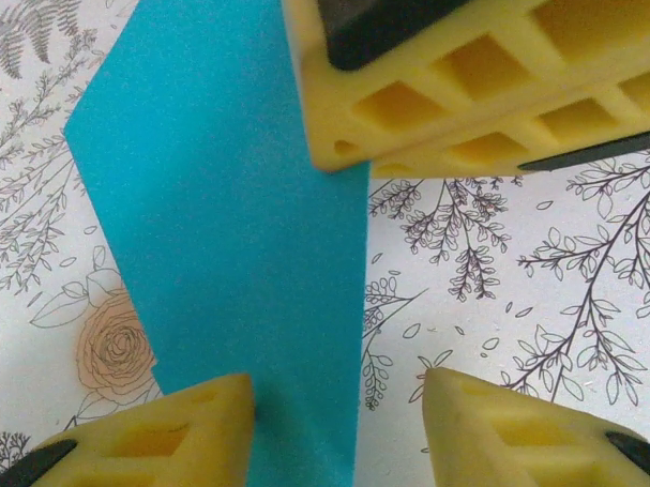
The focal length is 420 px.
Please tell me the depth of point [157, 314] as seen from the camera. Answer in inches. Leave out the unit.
5.7
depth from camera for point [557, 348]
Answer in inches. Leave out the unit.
4.7
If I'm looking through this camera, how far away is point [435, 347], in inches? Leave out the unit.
5.0
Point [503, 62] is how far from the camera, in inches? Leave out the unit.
1.8
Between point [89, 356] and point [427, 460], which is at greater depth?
point [89, 356]
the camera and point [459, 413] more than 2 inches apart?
Yes
